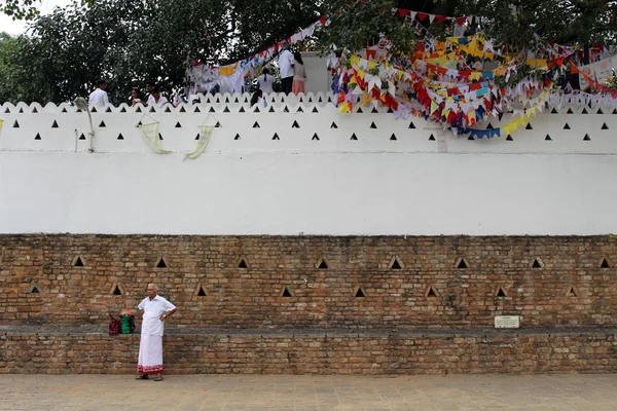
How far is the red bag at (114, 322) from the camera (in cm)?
743.0
